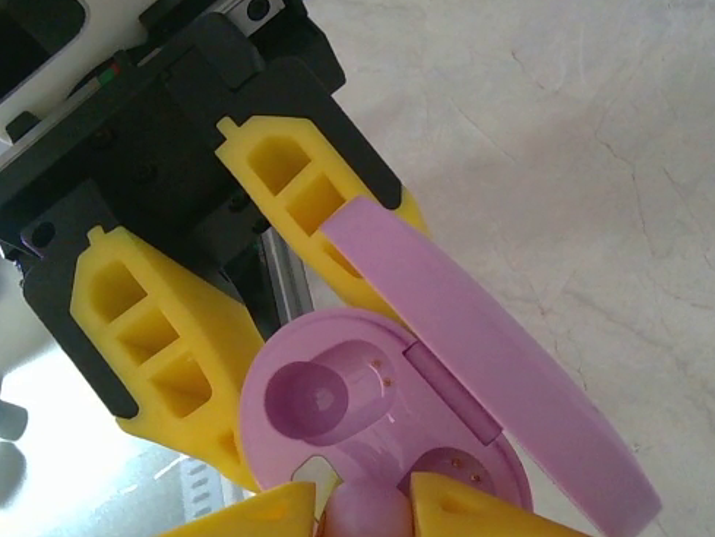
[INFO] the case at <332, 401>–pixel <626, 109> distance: 33.1 cm
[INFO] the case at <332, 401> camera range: 10.8 cm
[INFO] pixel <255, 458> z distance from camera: 10.4 cm
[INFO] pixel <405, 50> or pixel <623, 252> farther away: pixel <405, 50>
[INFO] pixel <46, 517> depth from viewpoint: 51.3 cm
